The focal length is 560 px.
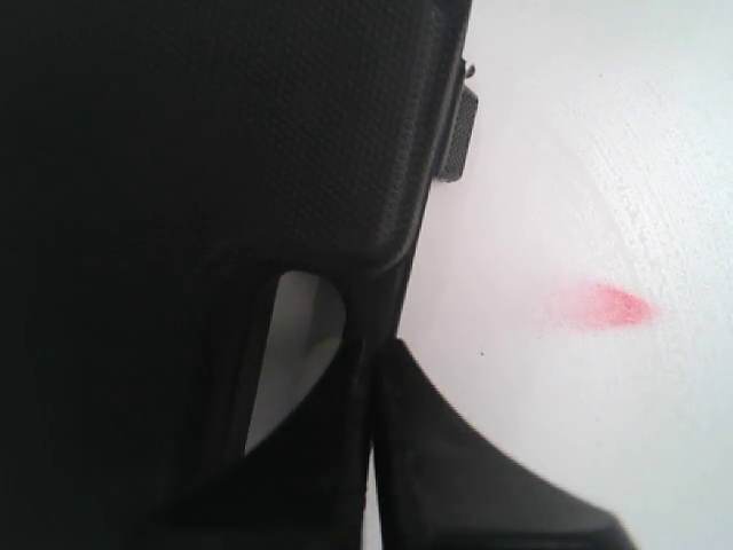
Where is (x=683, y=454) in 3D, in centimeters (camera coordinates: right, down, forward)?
(10.0, 6.4, 17.9)

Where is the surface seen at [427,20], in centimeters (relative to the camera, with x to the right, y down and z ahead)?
(1.3, -5.0, 12.2)

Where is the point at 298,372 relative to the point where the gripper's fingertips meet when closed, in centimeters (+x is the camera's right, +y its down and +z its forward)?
(-2.4, 0.6, 6.6)

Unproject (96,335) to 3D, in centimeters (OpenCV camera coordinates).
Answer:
(-6.5, 2.0, 13.7)

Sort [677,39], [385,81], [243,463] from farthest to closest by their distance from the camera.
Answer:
[677,39] > [385,81] > [243,463]

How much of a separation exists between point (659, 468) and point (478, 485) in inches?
5.80

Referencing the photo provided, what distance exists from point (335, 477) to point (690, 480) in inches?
6.42

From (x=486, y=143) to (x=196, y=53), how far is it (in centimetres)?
9.0

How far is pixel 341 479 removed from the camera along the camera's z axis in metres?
0.065

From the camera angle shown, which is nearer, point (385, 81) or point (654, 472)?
point (385, 81)

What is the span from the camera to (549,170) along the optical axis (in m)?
0.174

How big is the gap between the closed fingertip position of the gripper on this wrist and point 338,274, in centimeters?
3.2

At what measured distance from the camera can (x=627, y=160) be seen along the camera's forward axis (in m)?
0.172

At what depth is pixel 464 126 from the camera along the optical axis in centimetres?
16.3

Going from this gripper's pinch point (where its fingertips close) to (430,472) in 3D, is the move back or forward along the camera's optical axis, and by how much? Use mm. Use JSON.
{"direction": "back", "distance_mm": 53}

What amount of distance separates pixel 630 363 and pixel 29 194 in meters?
0.175

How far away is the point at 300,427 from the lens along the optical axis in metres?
0.080

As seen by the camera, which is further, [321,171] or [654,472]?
[654,472]

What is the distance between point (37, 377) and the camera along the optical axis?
14.1 cm

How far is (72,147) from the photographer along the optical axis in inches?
5.16

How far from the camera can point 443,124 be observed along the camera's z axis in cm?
12.9

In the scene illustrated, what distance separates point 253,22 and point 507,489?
105mm

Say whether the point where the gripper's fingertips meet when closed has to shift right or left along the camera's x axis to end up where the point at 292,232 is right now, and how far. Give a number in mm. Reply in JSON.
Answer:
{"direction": "left", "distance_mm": 18}

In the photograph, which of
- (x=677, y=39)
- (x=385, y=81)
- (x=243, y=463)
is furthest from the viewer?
(x=677, y=39)

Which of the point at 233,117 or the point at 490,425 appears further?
the point at 490,425

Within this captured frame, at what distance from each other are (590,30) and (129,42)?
0.418 ft

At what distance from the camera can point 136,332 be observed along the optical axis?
0.445 ft
